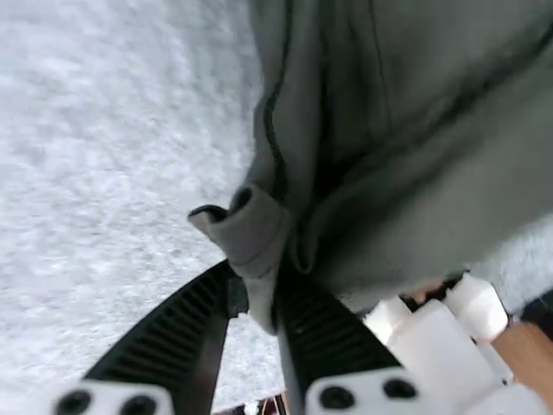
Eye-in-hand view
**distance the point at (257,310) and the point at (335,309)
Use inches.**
The estimated distance from the point at (335,309) to the point at (257,310) is 1.1 inches.

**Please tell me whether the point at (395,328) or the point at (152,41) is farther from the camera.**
As for the point at (395,328) and the point at (152,41), the farther away is the point at (395,328).

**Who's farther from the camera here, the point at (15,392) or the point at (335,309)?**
For the point at (15,392) versus the point at (335,309), the deeper object is the point at (15,392).

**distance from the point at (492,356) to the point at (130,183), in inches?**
distance from the point at (492,356) to the point at (130,183) is roughly 8.0 inches

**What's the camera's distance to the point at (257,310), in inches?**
The range from the camera to the point at (257,310) is 4.7 inches.

